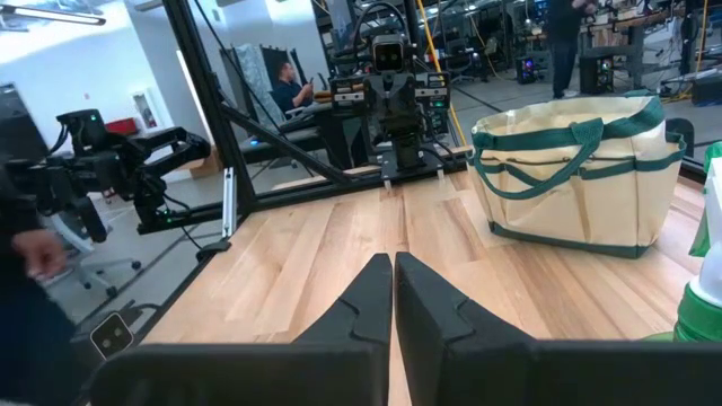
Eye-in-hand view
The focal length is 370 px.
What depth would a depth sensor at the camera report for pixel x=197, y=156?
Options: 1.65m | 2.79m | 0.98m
0.98m
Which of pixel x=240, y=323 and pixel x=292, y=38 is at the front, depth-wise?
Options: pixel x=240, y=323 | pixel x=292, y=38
pixel x=240, y=323
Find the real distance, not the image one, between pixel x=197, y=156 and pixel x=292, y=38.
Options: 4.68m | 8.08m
4.68m
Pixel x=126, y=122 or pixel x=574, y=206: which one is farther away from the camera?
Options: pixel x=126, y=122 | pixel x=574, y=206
pixel x=126, y=122
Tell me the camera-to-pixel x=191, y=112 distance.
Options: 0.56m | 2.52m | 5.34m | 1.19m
5.34m
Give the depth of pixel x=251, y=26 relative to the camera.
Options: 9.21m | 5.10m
5.10m
